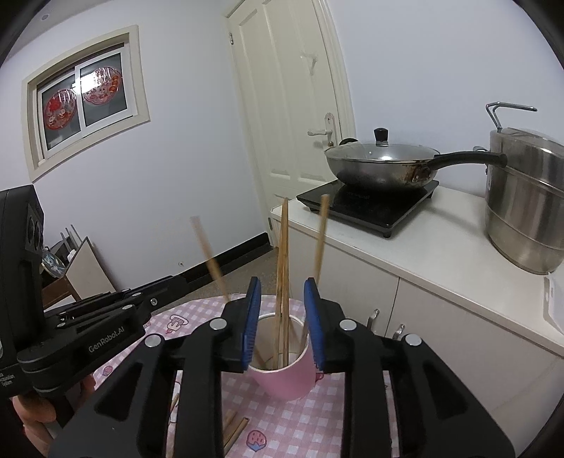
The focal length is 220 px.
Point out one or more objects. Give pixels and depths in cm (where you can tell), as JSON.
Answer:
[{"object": "lidded wok", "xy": [382, 166], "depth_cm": 39.7}, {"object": "black induction hob", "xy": [370, 206], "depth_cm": 44.6}, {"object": "steel steamer pot", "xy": [525, 208]}, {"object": "white cabinet", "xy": [441, 261], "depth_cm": 30.3}, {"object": "panelled door", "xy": [293, 106], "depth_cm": 101.5}, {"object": "checked counter", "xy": [282, 430]}]

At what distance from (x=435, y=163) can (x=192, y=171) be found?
144.6 centimetres

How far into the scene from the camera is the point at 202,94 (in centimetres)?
125.8

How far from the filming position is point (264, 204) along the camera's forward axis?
1748 mm

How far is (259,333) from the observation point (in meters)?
0.239

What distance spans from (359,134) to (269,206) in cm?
100.7

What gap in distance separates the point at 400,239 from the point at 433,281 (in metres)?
0.130

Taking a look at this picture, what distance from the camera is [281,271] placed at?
0.234m

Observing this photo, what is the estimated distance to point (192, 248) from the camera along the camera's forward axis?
157.7cm

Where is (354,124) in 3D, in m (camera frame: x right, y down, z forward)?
(0.300, -0.431, 0.781)

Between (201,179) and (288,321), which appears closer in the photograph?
(288,321)

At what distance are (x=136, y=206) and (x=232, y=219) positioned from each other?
756 millimetres

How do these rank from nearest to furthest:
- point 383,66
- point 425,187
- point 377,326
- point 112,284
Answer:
1. point 377,326
2. point 425,187
3. point 383,66
4. point 112,284

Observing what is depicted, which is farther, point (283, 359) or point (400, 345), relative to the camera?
point (283, 359)

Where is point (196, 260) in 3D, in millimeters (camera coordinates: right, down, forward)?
(-663, 239, 1619)

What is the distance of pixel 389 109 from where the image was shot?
62.4 centimetres

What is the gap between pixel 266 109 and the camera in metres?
1.199

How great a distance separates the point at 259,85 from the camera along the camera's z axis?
1.143 meters
